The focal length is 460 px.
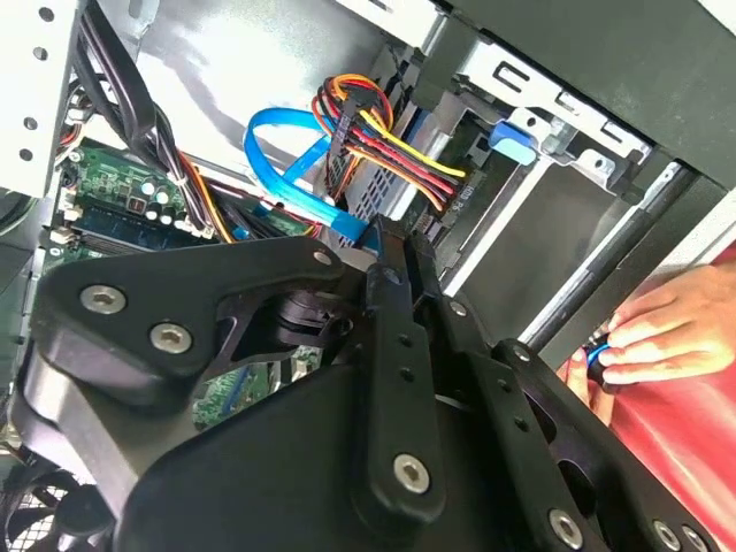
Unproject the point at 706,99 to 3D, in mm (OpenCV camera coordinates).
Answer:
(114, -58, 151)

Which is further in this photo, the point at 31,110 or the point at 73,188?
the point at 73,188

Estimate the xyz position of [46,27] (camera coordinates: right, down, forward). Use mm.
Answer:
(-84, -65, 118)

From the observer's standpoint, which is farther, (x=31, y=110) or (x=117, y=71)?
(x=117, y=71)

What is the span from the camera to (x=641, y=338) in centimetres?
41.9

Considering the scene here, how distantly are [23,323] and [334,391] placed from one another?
0.369m

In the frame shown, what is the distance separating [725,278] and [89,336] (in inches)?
21.42

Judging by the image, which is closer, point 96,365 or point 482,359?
point 96,365

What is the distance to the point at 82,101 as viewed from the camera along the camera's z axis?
0.236 metres

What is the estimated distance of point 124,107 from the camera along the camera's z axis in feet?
0.563

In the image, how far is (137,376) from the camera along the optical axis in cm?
6.7

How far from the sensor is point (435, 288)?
0.140 metres

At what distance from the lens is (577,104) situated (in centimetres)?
14.9

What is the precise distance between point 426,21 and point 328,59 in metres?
0.178

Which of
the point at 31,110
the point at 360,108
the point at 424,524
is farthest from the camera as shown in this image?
the point at 360,108

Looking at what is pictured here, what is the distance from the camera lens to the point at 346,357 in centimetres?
10.0

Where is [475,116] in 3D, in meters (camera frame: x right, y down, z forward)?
(0.041, -0.058, 0.169)

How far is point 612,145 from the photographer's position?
0.528ft

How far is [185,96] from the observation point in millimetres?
286

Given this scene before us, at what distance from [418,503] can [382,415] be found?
0.014 metres

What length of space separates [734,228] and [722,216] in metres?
0.026

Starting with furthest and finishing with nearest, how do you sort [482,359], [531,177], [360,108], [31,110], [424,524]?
[531,177], [360,108], [31,110], [482,359], [424,524]

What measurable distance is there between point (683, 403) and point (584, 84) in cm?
59.1
